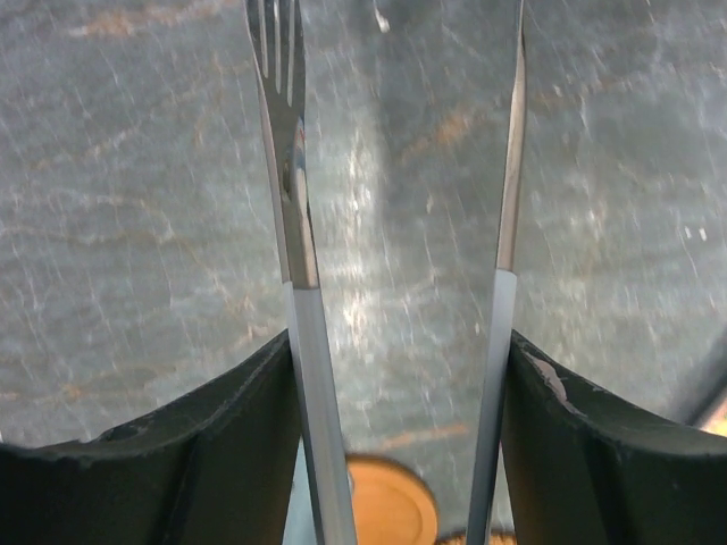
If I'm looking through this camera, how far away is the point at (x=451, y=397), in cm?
About 27.6 centimetres from the camera.
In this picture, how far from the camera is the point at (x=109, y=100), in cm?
It's about 24.9 centimetres away.
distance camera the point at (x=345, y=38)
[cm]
It's 22.5 centimetres away.
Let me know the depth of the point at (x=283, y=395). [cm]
Approximately 11.6 centimetres.
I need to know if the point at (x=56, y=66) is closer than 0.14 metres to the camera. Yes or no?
No.
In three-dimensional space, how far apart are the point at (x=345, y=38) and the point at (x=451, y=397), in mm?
That's roughly 194 millimetres.
